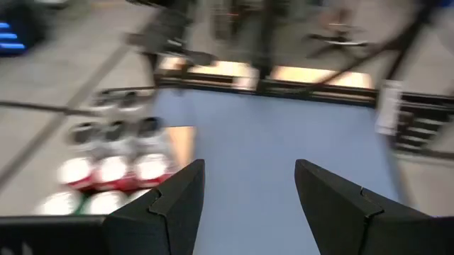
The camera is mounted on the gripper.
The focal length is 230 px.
Operator: Quick check: fingertips to the silver can at pixel <84, 135>, along the approach axis, how far?
Robot: roughly 0.297 m
Operator: To center the gripper's aim on the red can at pixel <112, 176>, which vertical direction in the camera picture?
Robot: down
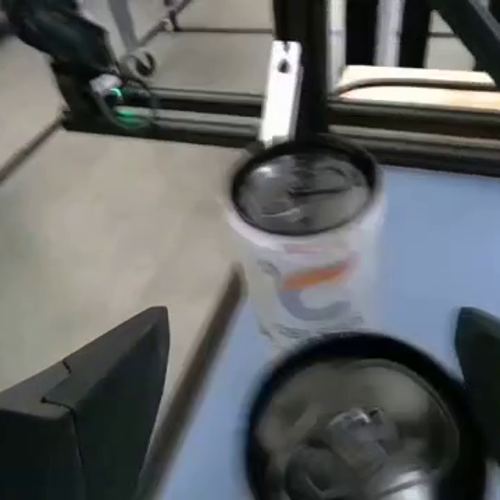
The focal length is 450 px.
Operator: Quick check: fingertips to the can, along the approach axis, how far?
Robot: roughly 0.057 m
Operator: To center the gripper's aim on the can, which vertical direction in the camera picture?
Robot: up
